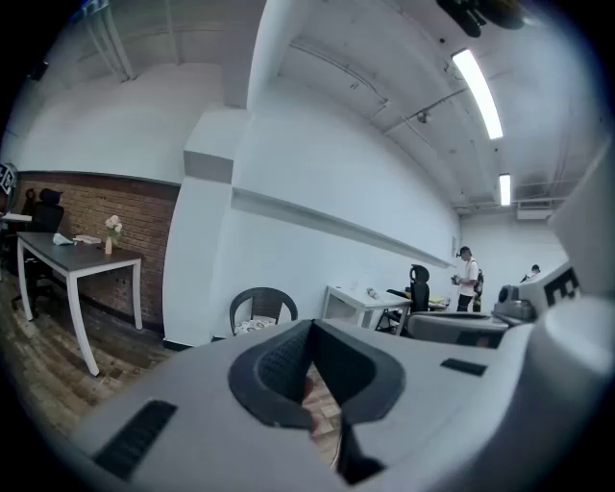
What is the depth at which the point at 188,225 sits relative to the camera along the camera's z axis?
91.1 cm

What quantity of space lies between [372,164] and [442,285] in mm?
3660

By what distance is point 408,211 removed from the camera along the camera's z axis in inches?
77.75

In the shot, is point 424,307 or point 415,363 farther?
point 424,307

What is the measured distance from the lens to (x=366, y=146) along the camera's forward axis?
163.0 centimetres

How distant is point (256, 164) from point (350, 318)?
6.580 ft

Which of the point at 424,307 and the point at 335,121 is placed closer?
the point at 424,307

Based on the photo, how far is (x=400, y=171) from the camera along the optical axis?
191.0cm

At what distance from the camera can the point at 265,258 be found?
1327 mm

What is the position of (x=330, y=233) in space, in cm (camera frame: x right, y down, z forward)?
(22.9, -14.2, 158.8)

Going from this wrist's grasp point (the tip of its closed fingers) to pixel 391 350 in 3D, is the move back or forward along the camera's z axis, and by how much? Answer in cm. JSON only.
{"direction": "back", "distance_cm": 4.6}

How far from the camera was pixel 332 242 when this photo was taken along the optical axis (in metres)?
1.60

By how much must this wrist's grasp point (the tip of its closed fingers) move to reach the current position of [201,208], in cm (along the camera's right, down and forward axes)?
(-83.7, -34.4, 83.5)

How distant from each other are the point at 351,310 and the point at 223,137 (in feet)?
7.22

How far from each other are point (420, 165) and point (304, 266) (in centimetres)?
294.3

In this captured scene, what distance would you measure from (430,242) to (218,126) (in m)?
3.49

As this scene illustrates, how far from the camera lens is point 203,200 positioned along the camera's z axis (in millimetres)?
948

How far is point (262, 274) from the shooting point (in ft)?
4.32

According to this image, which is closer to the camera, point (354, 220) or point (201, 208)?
point (201, 208)

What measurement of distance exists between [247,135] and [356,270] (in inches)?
72.43

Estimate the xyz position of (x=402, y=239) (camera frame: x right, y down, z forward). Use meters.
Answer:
(1.343, -0.088, 1.893)

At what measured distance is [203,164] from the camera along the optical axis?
859 millimetres

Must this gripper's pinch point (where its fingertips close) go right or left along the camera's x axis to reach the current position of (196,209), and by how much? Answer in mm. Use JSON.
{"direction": "left", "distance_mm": 873}

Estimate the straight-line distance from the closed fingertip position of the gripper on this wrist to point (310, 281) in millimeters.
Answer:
1433

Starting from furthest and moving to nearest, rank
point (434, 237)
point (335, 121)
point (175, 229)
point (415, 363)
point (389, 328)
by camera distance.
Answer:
point (434, 237) > point (389, 328) > point (335, 121) > point (175, 229) > point (415, 363)

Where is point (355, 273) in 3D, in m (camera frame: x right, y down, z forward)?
(0.565, 0.342, 1.732)

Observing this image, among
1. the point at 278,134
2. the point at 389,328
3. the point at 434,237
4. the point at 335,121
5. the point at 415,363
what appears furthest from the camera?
the point at 434,237
